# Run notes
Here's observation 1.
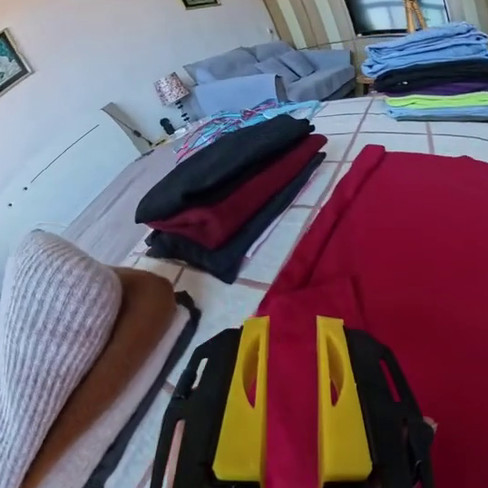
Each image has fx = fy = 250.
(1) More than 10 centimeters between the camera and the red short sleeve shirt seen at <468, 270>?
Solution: yes
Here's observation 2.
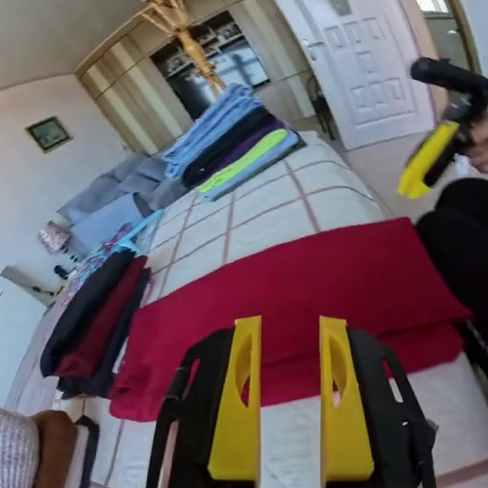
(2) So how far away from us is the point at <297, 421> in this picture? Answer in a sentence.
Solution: The camera sees the point at <297, 421> at a depth of 19.7 centimeters.
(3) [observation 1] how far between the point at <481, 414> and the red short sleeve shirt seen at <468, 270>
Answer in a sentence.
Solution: In the real scene, the point at <481, 414> and the red short sleeve shirt seen at <468, 270> are separated by 16.7 centimeters, point to point.
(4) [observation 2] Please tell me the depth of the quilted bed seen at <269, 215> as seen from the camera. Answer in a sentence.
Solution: From where the picture was taken, the quilted bed seen at <269, 215> is about 57.9 centimeters away.
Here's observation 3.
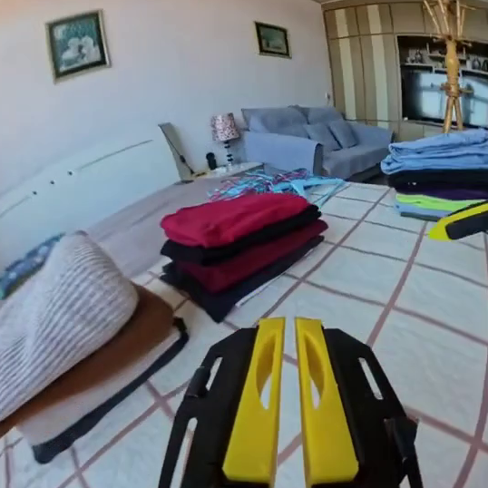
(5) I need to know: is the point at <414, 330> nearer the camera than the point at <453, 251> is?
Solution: yes
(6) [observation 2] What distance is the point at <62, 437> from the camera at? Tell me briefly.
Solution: The point at <62, 437> sits 27.3 centimeters from the camera.
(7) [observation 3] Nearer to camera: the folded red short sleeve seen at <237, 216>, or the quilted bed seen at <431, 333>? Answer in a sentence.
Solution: Looking at the folded red short sleeve seen at <237, 216> and the quilted bed seen at <431, 333>, the camera sits closer to the quilted bed.
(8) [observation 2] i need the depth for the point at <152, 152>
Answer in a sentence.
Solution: From the lens, the point at <152, 152> is about 407.3 centimeters away.
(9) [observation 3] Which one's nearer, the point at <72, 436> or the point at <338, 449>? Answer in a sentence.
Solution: Of the point at <72, 436> and the point at <338, 449>, the lower depth value goes to the point at <338, 449>.
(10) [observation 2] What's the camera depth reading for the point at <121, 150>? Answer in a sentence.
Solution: The camera sees the point at <121, 150> at a depth of 377.0 centimeters.
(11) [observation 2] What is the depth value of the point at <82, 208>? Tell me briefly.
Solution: The depth at the point at <82, 208> is 235.3 centimeters.
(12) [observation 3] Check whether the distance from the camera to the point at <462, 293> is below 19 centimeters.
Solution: no
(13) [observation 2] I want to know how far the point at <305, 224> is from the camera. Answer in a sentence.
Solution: The camera's distance to the point at <305, 224> comes out to 47.1 centimeters.
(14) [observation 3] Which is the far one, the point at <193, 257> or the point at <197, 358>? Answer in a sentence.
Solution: Given the point at <193, 257> and the point at <197, 358>, the farther one from the lens is the point at <193, 257>.
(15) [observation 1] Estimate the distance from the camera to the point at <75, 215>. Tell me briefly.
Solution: The point at <75, 215> is at a depth of 168.3 centimeters.
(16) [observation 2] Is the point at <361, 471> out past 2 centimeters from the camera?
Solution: yes
